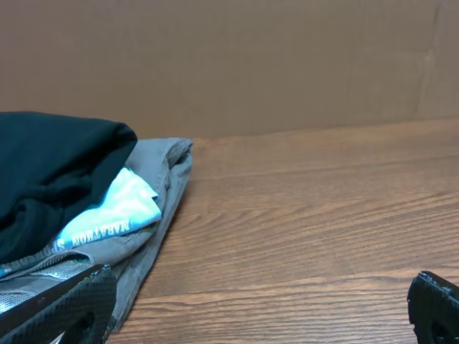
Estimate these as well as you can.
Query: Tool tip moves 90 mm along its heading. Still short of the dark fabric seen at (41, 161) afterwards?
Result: Yes.
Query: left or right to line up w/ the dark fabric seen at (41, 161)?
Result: Left.
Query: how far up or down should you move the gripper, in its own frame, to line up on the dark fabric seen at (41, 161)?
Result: 42 mm down.
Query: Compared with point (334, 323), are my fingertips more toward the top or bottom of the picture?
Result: Top.
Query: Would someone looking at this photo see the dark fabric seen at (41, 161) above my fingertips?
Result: Yes.
